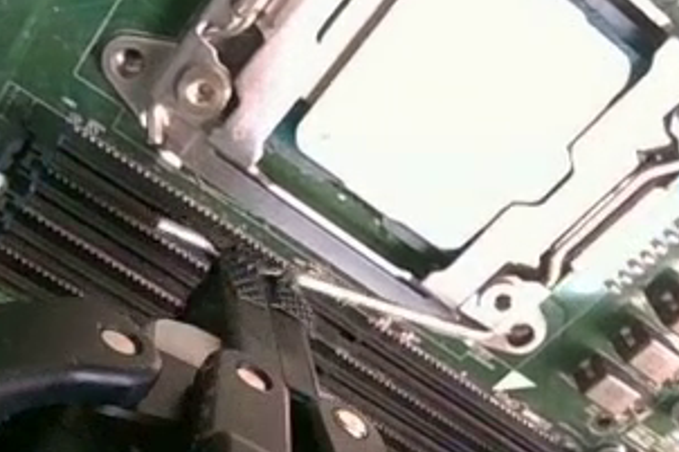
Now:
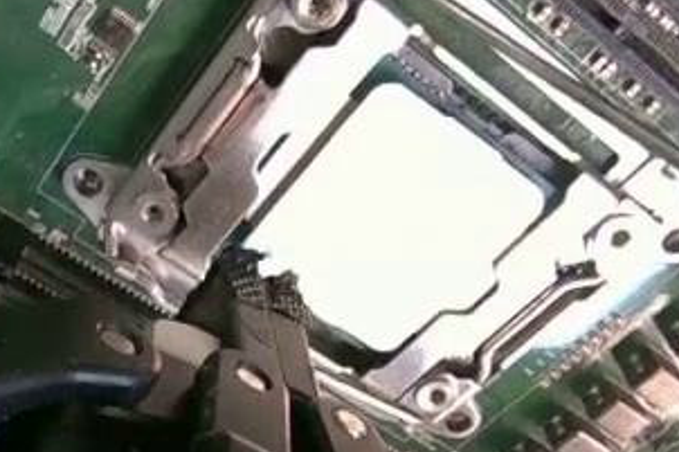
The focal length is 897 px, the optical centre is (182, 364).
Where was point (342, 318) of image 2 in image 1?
[403, 214]
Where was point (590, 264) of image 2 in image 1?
[671, 148]
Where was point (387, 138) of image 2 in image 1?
out of view
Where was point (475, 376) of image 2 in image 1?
[543, 279]
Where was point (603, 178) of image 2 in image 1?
out of view
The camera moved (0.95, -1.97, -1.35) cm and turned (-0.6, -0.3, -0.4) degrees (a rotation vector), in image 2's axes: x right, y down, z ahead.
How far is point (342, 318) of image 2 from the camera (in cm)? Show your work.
Match in image 1: (403, 214)
Lens distortion: small
Without the rotation = (403, 214) rotated by (0.6, 0.3, 0.4) degrees = (409, 206)
Shift in y = 206 - 318 = -112 px
Pixels from centre = 206 - 364 = -158 px
Depth = (focal length * move down - pixels from centre * move ahead) / shift = (897 * (-1.97) - (-158) * (-1.35)) / (-112) = (-1767.09 - 213.3) / (-112) = -1980.39 / (-112) = 17.7 cm
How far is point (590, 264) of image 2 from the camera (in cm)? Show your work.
Match in image 1: (671, 148)
Lens distortion: small
Without the rotation = (671, 148) rotated by (0.6, 0.3, 0.4) degrees = (680, 141)
Shift in y = 141 - 264 = -123 px
Pixels from centre = 141 - 364 = -223 px
Depth = (focal length * move down - pixels from centre * move ahead) / shift = (897 * (-1.97) - (-223) * (-1.35)) / (-123) = (-1767.09 - 301.05) / (-123) = -2068.14 / (-123) = 16.8 cm
